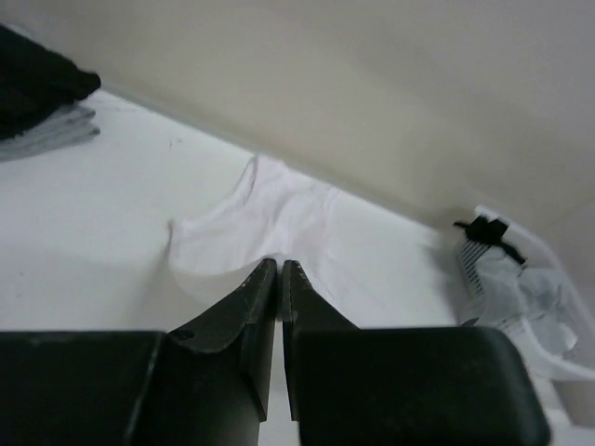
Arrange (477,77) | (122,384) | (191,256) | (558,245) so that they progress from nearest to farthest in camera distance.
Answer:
1. (122,384)
2. (191,256)
3. (477,77)
4. (558,245)

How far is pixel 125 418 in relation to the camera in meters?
0.03

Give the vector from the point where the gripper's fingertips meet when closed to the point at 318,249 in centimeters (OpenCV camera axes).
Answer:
(5.1, 1.9, 45.0)

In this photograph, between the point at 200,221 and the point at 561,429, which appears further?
the point at 561,429

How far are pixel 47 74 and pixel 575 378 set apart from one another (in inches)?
38.21

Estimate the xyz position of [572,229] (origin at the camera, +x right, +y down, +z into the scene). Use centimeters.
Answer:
(64.6, 0.2, 82.2)

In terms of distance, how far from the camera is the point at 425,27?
53.5 cm

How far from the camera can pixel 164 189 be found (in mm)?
513

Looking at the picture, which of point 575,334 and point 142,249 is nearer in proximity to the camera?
point 142,249

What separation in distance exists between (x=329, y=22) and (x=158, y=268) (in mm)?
424

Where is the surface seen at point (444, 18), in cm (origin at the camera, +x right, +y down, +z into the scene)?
(22.6, -30.7, 52.4)

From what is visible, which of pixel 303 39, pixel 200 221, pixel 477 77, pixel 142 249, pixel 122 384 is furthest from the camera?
pixel 477 77

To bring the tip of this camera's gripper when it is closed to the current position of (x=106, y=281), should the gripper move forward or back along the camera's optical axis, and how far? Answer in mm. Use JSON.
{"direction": "forward", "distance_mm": 247}

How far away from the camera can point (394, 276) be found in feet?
2.16

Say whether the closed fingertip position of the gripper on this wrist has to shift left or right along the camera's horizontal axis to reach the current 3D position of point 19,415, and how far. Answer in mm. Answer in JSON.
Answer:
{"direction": "left", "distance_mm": 18}

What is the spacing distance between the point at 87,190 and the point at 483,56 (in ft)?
2.01

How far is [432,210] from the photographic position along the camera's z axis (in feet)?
2.75

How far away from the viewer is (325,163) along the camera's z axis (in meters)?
0.73

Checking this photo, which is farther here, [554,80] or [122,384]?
[554,80]

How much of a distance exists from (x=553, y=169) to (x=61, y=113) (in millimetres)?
884

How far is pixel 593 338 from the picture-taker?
27.80 inches

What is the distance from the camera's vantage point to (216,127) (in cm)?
65.9

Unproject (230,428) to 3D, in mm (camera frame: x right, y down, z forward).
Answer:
(-11, 35, 63)

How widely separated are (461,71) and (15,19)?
27.21 inches

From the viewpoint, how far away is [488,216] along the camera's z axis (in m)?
0.77

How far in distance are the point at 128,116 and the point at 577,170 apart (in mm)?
864

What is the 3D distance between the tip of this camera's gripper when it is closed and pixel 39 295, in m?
0.32
